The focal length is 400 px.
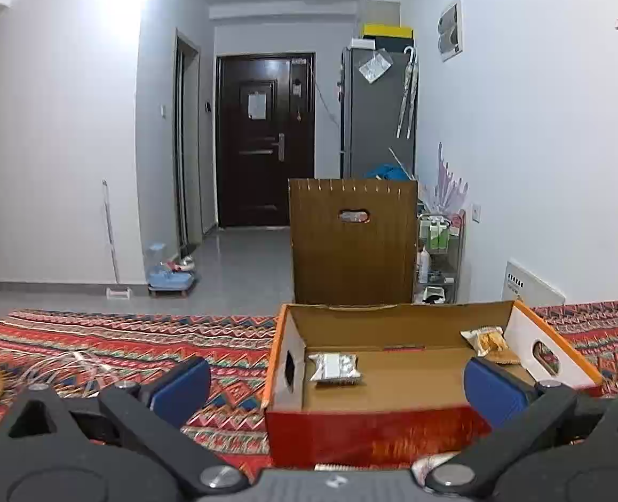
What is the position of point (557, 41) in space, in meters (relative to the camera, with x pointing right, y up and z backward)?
(0.808, 0.709, -1.002)

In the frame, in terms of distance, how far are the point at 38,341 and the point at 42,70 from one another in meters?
2.778

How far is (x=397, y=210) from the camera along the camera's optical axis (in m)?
1.184

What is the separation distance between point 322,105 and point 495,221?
10.914ft

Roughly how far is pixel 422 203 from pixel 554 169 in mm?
1422

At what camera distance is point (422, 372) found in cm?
46.7

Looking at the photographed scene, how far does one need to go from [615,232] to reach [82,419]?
1157 mm

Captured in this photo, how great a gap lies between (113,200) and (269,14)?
2.869 metres

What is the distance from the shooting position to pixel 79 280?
2.670 m

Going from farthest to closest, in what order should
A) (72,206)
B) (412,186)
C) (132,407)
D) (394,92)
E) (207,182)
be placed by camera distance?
(207,182) > (394,92) > (72,206) > (412,186) > (132,407)

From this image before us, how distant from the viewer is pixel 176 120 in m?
3.420

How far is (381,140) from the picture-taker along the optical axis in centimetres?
291.1

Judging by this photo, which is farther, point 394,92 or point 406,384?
point 394,92

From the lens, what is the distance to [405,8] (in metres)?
2.932

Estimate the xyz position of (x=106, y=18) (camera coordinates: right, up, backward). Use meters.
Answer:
(-1.455, 1.633, -2.194)

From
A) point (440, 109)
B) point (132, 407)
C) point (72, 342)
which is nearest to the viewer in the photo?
point (132, 407)

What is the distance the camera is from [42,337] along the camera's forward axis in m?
0.536

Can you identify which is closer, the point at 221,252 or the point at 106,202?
the point at 106,202

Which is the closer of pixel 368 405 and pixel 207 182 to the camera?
pixel 368 405

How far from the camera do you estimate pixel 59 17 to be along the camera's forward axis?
2.160m

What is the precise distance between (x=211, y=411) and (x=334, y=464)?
15.5 centimetres

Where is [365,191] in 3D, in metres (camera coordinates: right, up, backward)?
(0.172, 0.182, -1.199)

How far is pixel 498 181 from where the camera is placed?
1575 mm
